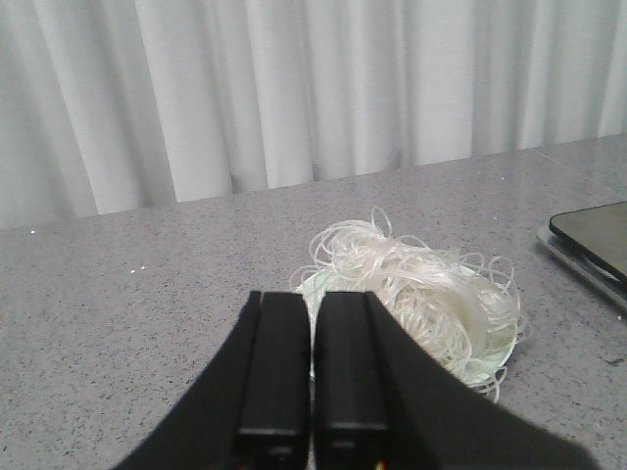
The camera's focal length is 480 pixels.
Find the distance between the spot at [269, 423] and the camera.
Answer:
Somewhere near 7.3 cm.
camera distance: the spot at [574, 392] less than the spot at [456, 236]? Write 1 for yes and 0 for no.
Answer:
1
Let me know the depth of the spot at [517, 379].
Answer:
Looks like 34.4 cm.
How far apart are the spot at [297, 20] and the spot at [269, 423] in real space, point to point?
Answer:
approx 65.3 cm
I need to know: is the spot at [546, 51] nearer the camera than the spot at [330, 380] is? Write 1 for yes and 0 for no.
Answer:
0
